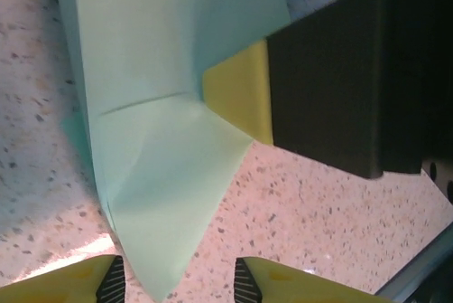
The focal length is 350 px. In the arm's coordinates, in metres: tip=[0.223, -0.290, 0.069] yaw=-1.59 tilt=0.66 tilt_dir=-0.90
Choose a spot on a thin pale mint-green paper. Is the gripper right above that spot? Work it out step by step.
Thin pale mint-green paper: pixel (160, 3)
Where the gripper would land: (107, 219)
Offset right in the image: about 0.022 m
Offset up in the image: about 0.088 m
Image right, in the arm's axes = (cos(yaw), sin(yaw)) = (cos(-1.59), sin(-1.59)) = (-0.019, -1.000)
Image up, in the arm's axes = (-sin(yaw), cos(yaw)) = (1.000, -0.019)
Move = offset right * image right + offset up * image up = 0.022 * (-0.019, -1.000) + 0.088 * (1.000, -0.019) = (0.088, -0.024) m
New position = tip + move = (0.223, -0.290) + (0.088, -0.024) = (0.311, -0.314) m
Length of the move = sqrt(0.088^2 + (-0.024)^2) = 0.091 m
Lined up (within 0.02 m)? 0.091 >= 0.02, so no
